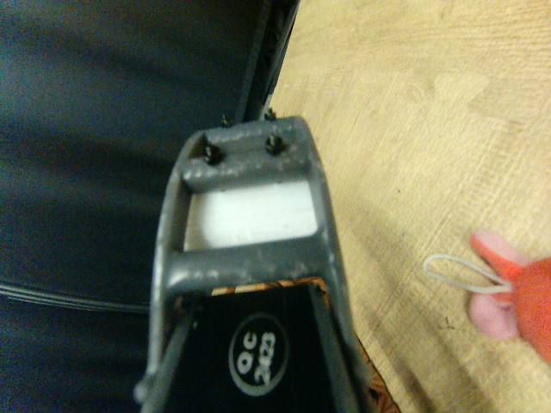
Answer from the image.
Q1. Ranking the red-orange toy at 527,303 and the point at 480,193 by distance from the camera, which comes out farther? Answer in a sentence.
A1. The point at 480,193 is farther.

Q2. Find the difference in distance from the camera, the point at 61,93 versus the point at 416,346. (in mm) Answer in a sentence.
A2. The point at 61,93 sits 283 mm further back.

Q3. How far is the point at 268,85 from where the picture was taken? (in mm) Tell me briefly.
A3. 520 mm from the camera.

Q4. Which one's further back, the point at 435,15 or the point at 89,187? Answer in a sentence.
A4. The point at 89,187 is more distant.

